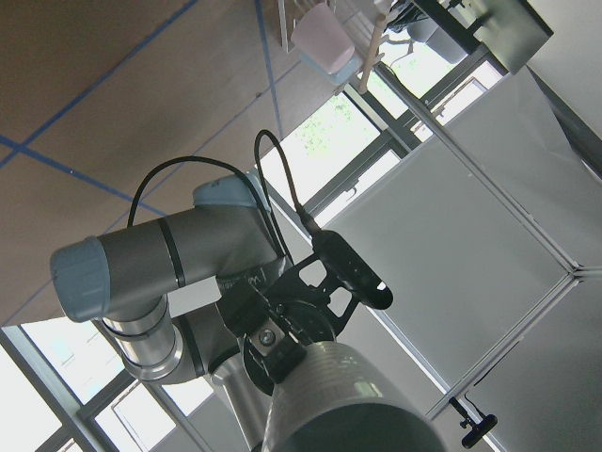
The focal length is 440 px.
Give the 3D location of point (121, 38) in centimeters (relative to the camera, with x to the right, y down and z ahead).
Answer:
(-22.5, -23.8, 54.6)

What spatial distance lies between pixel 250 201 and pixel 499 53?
103.9 centimetres

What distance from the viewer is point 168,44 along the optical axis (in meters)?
0.620

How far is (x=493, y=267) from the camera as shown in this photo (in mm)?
2586

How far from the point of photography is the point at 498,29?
1083 millimetres

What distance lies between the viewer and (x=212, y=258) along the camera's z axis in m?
0.495

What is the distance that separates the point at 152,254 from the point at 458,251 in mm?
2399

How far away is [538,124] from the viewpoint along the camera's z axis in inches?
109.62

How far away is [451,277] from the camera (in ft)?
8.455

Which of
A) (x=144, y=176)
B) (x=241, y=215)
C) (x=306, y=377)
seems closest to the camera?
(x=306, y=377)

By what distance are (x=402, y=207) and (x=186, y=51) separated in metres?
2.113

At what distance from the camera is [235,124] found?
101.5 centimetres

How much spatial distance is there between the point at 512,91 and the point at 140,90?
9.025ft

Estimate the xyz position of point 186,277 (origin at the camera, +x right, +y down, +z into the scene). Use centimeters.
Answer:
(-12.7, 5.4, 48.5)

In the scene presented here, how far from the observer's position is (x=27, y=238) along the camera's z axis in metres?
0.751

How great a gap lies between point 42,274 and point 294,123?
79.7 centimetres

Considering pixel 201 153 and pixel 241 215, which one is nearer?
pixel 241 215

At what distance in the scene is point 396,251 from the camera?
102.09 inches

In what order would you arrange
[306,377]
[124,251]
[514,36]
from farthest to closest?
[514,36], [124,251], [306,377]

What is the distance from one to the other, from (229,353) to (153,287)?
27.4cm

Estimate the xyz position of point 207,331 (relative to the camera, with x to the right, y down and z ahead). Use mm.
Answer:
(-150, 165, 698)

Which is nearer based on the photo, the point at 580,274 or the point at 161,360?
the point at 161,360
